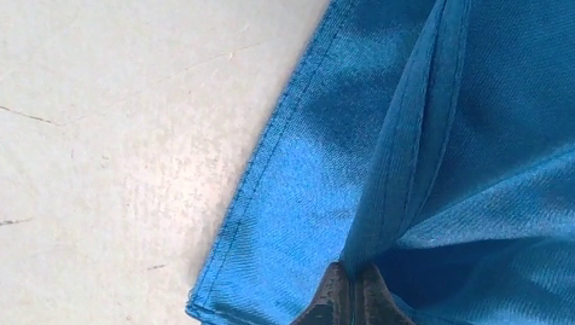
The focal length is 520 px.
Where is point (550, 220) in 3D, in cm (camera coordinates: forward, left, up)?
(16.6, -8.9, -1.9)

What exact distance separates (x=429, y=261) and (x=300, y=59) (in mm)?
86

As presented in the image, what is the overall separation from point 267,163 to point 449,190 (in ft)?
0.203

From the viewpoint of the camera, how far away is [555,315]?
0.606ft

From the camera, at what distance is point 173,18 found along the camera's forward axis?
0.540 feet

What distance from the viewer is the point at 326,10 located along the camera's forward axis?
154 mm

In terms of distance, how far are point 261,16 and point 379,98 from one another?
0.139 ft

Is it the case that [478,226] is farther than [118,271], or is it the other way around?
[118,271]

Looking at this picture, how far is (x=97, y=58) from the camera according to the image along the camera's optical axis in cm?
17.5

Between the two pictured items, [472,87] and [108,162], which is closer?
[472,87]

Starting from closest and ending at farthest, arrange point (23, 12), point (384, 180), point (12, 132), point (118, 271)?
1. point (384, 180)
2. point (23, 12)
3. point (12, 132)
4. point (118, 271)

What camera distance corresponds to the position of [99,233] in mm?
210

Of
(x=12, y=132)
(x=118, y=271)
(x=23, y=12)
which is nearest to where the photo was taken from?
(x=23, y=12)

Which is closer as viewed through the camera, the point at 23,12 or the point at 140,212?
the point at 23,12

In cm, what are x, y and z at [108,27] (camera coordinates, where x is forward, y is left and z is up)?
(17.0, 5.3, 4.0)

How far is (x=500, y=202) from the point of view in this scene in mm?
165

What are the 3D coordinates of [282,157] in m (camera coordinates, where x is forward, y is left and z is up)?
(0.177, 0.001, 0.001)

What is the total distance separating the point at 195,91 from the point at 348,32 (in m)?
0.053

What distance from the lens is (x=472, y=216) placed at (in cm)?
16.9

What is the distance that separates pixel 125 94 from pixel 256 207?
0.056m

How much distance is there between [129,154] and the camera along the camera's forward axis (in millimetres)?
190

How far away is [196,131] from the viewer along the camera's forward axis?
0.591ft

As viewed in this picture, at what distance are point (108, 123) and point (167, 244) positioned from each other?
5.0cm
